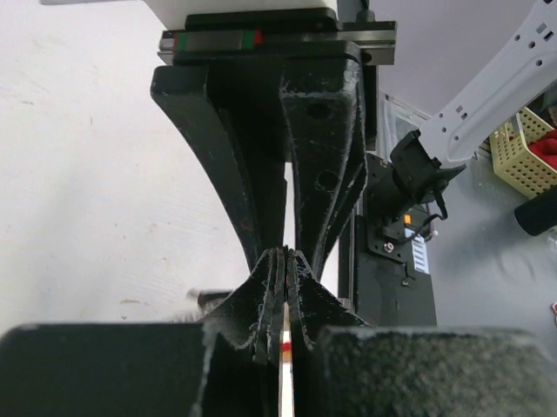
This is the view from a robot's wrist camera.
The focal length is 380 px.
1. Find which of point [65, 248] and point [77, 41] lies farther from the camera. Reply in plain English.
Point [77, 41], it's more distant.
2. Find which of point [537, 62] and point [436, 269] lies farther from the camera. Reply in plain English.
Point [436, 269], it's more distant.
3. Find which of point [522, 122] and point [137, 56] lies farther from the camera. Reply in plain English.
Point [522, 122], it's more distant.
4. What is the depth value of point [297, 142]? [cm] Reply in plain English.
It's roughly 13.5 centimetres from the lens.
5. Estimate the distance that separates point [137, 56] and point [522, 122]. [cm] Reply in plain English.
Looks like 84.2 centimetres.
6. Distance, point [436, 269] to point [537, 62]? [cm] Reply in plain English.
I'd say 32.6 centimetres.
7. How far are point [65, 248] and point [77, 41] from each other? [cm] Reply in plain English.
30.8 centimetres
